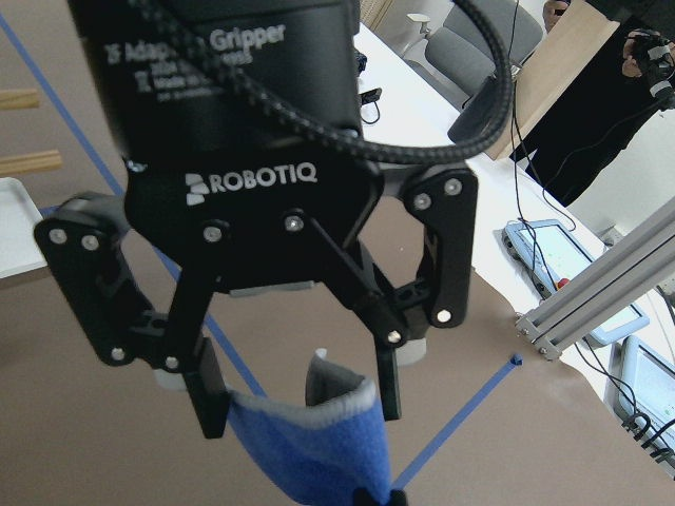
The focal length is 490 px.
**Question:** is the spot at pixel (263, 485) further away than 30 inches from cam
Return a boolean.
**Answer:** false

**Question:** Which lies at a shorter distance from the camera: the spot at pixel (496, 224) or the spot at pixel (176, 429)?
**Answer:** spot at pixel (176, 429)

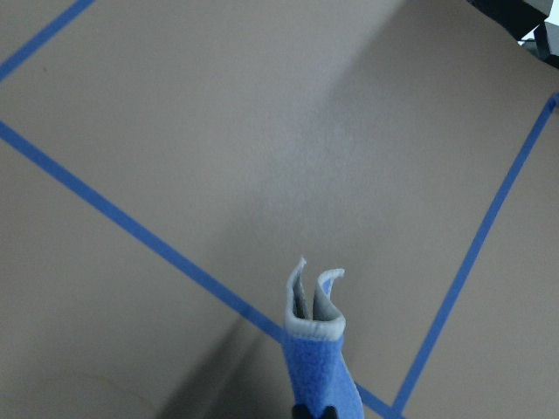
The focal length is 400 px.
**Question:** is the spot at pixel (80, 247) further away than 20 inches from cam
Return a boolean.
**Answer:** false

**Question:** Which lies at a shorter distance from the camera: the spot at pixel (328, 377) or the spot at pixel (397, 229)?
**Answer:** spot at pixel (328, 377)

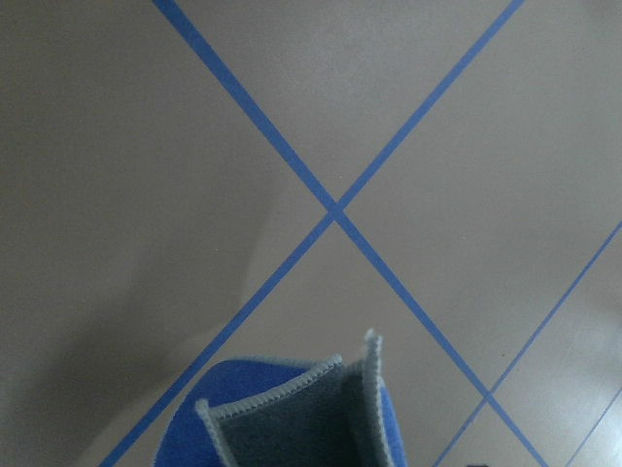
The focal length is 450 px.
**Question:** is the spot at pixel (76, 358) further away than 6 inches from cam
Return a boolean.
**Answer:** true

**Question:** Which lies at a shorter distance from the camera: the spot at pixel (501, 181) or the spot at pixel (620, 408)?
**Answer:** spot at pixel (501, 181)

